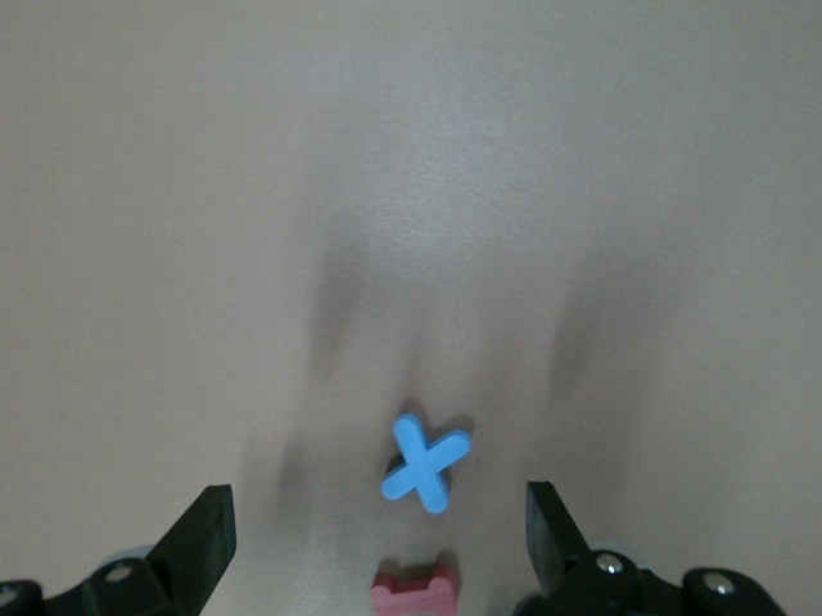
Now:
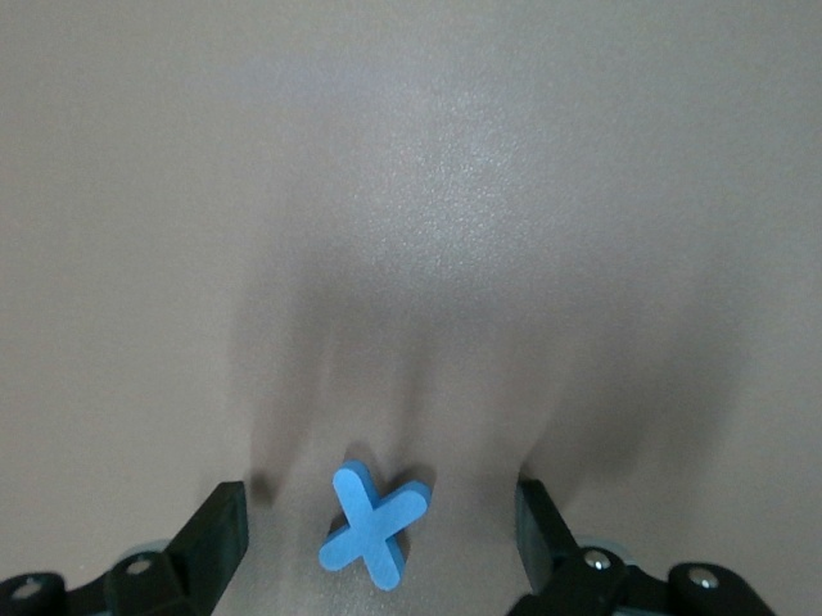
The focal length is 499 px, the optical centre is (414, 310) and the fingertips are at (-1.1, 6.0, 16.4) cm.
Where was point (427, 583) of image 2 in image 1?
[466, 509]
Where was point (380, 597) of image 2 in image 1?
[429, 520]
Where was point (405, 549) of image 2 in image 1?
[449, 482]
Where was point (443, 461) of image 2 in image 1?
[481, 412]
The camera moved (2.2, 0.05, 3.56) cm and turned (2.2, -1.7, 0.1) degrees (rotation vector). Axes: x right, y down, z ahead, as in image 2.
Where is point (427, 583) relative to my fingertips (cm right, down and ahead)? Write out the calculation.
Same point in image 1: (466, 509)
Lens distortion: small
Without the rotation = (466, 509) rotated by (-2.2, 1.7, -0.1) degrees = (482, 532)
Disparity in x = 482 - 427 = 55 px
Pixels from centre = 482 - 414 = 68 px
Depth = (focal length · move right - pixels from centre · move ahead) / disparity = (499 · 2.2 - 68 · 3.56) / 55 = (1097.8 - 242.08) / 55 = 855.72 / 55 = 15.6 cm
Right of the camera = (x - centre x) · depth / focal length = (427 - 414) · 15.6 / 499 = 0.4 cm
Down from the camera = (y - centre y) · depth / focal length = (583 - 310) · 15.6 / 499 = 8.5 cm
From the fingertips = (right, down, depth) - fingertips = (0.4, 8.5, 15.6) - (-1.1, 6.0, 16.4) = (1.5, 2.5, -0.8) cm
Between the fingers? no
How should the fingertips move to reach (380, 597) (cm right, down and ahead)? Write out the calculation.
Same point in image 1: (429, 520)
Lens distortion: small
Without the rotation = (429, 520) rotated by (-2.2, 1.7, -0.1) degrees = (445, 543)
Disparity in x = 445 - 380 = 65 px
Pixels from centre = 445 - 414 = 31 px
Depth = (focal length · move right - pixels from centre · move ahead) / disparity = (499 · 2.2 - 31 · 3.56) / 65 = (1097.8 - 110.36) / 65 = 987.44 / 65 = 15.2 cm
Right of the camera ≈ -1.0 cm
Down from the camera ≈ 8.9 cm
From the fingertips = (right, down, depth) - fingertips = (-1.0, 8.9, 15.2) - (-1.1, 6.0, 16.4) = (0.1, 2.9, -1.2) cm
Between the fingers? no
